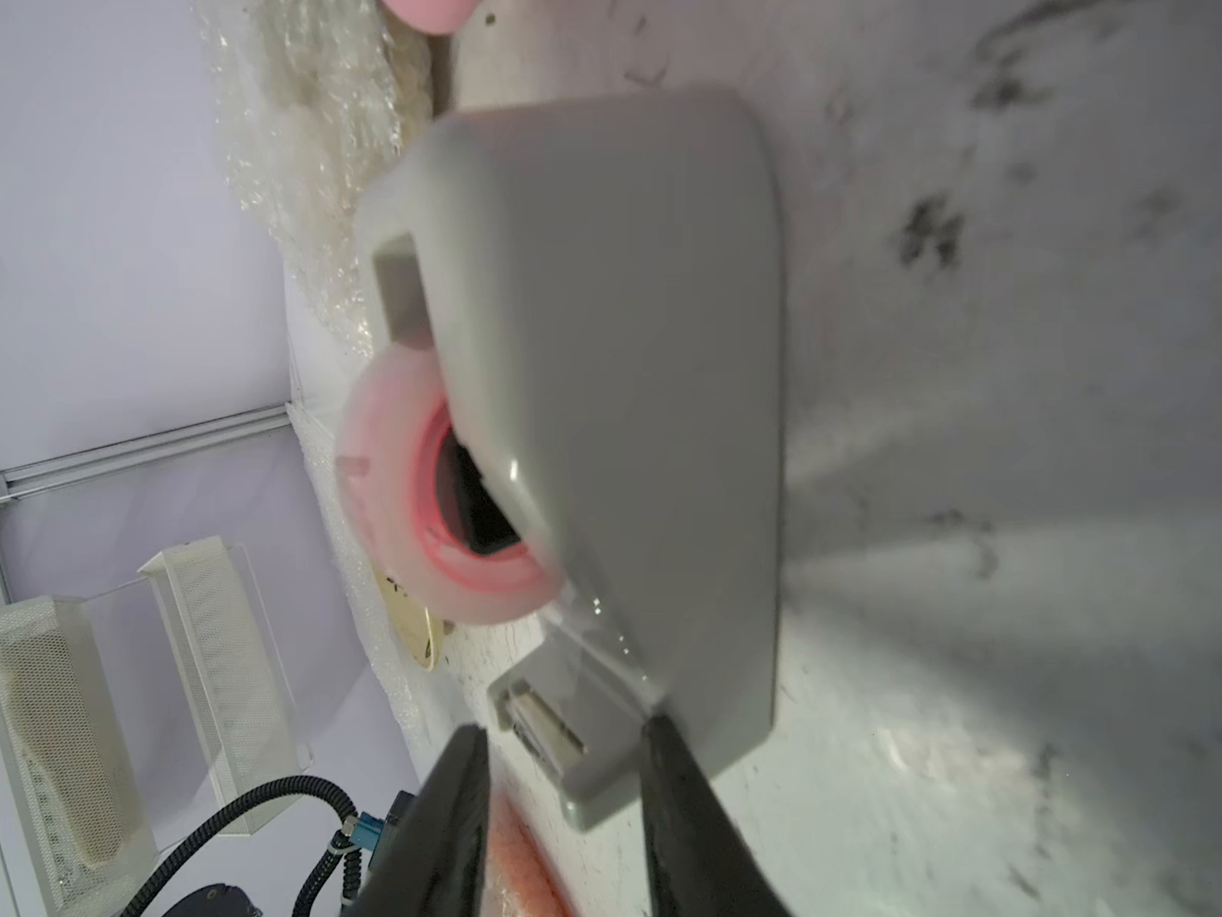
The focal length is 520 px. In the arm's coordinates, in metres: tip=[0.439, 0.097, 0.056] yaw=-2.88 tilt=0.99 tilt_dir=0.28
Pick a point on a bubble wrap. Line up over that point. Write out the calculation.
Bubble wrap: pixel (322, 82)
Where the gripper would land: (594, 734)
Offset right in the picture ≈ -0.128 m
Offset up in the picture ≈ 0.108 m
Picture right, in the arm's axes = (cos(yaw), sin(yaw)) = (cos(-2.88), sin(-2.88)) = (-0.966, -0.259)
Picture up, in the arm's axes = (-sin(yaw), cos(yaw)) = (0.259, -0.966)
Move = offset right × picture right + offset up × picture up = -0.128 × (-0.966, -0.259) + 0.108 × (0.259, -0.966) = (0.152, -0.071) m
Target = tip + move = (0.439, 0.097) + (0.152, -0.071) = (0.591, 0.026) m
Length of the move = √(0.152² + (-0.071)²) = 0.168 m
Lined up to begin with (within 0.02 m)? 0.168 ≥ 0.02, so no
